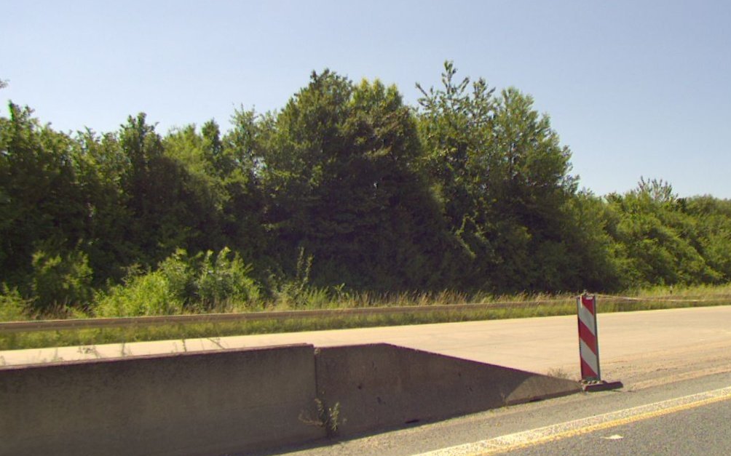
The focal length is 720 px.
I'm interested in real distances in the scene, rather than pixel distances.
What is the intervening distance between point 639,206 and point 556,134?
15848 mm

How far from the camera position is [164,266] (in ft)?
95.6

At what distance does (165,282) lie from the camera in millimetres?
27492

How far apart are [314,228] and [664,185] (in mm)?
50965

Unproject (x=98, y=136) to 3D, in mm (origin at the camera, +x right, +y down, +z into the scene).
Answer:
(-11838, -3887, 32514)

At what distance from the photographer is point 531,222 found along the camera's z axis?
4693cm

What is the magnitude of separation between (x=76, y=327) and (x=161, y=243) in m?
9.46

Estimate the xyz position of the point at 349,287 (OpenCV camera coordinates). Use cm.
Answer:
(-76, 286, 3587)

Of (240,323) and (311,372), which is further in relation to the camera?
(240,323)

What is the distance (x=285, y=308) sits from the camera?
27.4 metres

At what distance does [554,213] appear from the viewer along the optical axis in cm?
4938

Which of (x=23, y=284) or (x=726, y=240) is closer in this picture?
(x=23, y=284)

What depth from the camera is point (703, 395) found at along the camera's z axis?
8472mm

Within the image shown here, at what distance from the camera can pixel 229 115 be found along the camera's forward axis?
39.4 metres

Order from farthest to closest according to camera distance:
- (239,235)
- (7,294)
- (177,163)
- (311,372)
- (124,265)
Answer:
(239,235) > (177,163) > (124,265) > (7,294) > (311,372)

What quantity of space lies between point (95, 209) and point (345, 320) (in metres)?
11.0

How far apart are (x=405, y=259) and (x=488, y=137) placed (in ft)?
32.4

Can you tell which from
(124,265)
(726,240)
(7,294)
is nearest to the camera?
(7,294)

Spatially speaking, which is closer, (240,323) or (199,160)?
(240,323)

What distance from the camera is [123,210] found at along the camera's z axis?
1235 inches

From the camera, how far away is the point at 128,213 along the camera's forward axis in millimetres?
31206

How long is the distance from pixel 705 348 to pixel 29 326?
18.5 meters

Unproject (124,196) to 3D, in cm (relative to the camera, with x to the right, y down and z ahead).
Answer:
(-1042, -130, 3148)
